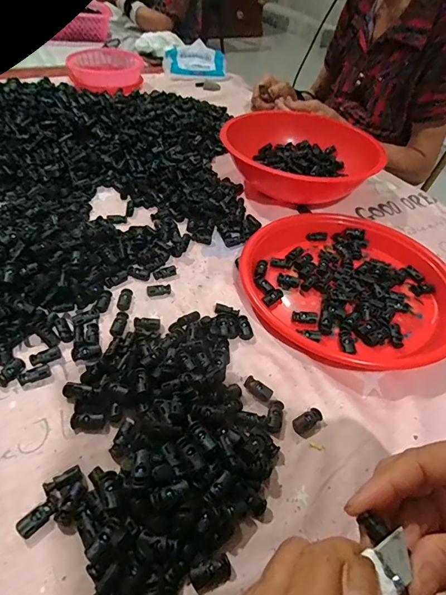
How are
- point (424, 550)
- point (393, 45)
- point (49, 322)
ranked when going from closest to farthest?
1. point (424, 550)
2. point (49, 322)
3. point (393, 45)

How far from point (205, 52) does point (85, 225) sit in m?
0.775

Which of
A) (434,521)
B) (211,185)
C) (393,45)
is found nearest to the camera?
(434,521)

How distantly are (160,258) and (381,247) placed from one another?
30.2 cm

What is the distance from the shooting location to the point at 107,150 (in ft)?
2.019

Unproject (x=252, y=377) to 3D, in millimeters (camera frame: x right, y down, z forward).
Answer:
(28, 76, 361)

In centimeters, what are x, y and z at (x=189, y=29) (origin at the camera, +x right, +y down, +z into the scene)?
(-11.7, -92.8, 132.6)

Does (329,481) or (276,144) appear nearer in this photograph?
(329,481)

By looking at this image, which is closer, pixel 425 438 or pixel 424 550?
pixel 424 550

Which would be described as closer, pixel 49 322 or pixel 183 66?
pixel 49 322

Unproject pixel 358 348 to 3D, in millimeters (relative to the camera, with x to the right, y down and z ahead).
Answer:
(141, 53, 397)

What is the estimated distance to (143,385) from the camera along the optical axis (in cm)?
33.3

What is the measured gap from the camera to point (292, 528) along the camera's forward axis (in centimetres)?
28.2

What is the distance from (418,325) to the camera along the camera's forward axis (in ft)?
1.414

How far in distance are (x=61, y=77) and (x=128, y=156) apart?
52.0cm

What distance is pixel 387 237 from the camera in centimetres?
52.2

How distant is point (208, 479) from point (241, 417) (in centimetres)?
6.4

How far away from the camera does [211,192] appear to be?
0.561m

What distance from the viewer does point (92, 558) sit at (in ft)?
0.816

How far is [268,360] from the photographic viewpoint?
38.2 cm

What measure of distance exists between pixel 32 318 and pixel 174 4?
1293mm

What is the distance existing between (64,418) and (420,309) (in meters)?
0.397

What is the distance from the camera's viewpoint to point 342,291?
0.443 metres
